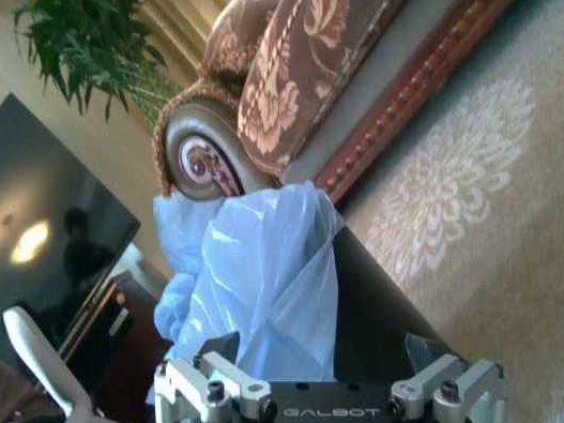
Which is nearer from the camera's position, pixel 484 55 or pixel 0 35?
pixel 484 55

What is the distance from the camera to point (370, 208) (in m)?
1.025

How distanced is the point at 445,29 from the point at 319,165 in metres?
0.424

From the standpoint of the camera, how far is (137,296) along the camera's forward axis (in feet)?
7.973

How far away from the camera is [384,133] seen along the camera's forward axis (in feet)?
3.026

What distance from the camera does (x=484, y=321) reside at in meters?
0.441

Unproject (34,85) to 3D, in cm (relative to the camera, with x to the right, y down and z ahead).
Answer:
(-161.4, -61.7, 238.0)

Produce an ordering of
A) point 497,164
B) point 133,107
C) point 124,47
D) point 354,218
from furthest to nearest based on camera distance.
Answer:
point 133,107
point 124,47
point 354,218
point 497,164

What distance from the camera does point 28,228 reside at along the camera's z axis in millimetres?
2228

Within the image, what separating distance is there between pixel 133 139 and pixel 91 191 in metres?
0.391

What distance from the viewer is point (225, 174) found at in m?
1.154

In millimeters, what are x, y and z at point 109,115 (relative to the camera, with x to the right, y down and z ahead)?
(-1173, -491, 2455)

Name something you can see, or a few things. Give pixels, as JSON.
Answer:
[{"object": "bin", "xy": [368, 307]}, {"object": "bag", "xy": [267, 275]}]

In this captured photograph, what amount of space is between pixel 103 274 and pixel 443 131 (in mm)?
2191

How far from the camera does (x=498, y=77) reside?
0.769m

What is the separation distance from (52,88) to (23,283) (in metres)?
0.966

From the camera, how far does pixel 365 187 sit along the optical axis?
1166 millimetres

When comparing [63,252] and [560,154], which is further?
[63,252]
